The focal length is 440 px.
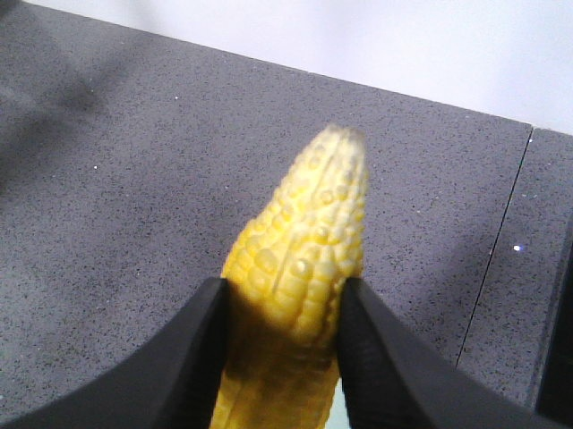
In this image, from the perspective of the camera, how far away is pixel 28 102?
0.636m

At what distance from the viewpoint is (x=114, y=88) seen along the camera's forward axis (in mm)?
623

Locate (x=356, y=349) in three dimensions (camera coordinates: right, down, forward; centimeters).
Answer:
(1.3, 2.7, 8.2)

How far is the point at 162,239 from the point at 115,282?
63 millimetres

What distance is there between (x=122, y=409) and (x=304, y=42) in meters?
0.540

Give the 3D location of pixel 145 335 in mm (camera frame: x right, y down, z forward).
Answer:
(-134, 126, 416)

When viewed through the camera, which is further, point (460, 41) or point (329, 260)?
point (460, 41)

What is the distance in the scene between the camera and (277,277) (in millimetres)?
109

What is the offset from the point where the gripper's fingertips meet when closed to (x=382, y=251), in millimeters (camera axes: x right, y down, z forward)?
(92, 19, 313)

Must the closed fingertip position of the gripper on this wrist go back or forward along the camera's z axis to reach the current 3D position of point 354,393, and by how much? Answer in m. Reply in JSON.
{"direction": "back", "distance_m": 0.038}

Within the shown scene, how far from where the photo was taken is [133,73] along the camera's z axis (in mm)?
635

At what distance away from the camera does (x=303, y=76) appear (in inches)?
22.94

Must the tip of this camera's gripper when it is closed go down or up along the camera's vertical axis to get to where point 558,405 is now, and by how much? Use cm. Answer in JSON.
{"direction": "down", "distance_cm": 12.6}

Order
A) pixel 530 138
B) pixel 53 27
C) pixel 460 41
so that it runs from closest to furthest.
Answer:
pixel 460 41 < pixel 530 138 < pixel 53 27

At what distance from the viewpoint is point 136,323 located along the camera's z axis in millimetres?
423

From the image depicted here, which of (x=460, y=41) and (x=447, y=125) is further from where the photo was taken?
(x=447, y=125)

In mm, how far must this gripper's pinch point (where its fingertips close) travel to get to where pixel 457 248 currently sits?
345

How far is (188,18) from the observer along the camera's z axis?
0.617 metres

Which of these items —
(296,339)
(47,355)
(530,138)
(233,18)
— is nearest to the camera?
(296,339)

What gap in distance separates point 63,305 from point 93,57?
0.402 metres

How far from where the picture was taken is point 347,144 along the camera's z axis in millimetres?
119

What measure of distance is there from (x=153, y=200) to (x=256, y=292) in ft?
1.378

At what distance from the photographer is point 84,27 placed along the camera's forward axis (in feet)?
2.375

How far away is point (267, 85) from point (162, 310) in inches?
12.46

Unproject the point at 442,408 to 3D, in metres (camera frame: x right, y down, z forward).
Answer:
(0.022, 0.029, 0.063)

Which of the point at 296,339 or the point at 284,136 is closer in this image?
the point at 296,339
